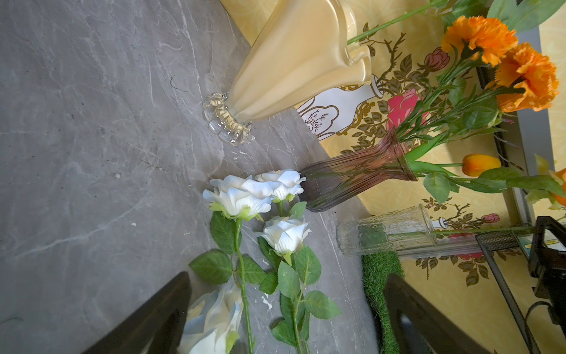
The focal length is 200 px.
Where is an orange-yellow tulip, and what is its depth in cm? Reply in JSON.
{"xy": [478, 162], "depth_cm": 30.8}
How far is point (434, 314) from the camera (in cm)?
6.8
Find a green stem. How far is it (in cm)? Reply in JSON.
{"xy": [238, 220], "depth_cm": 27.2}
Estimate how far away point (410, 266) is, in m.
0.813
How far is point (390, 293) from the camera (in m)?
0.089
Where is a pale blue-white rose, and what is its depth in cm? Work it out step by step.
Pixel: (240, 197)
Edge pixels: (203, 193), (271, 200)
Span in pixels = √((271 - 203)² + (200 - 193)²) = 68 px
Actual span ≈ 8.9 cm
Depth = focal length × actual span / span in pixels = 200 × 8.9 / 68 = 26.2 cm
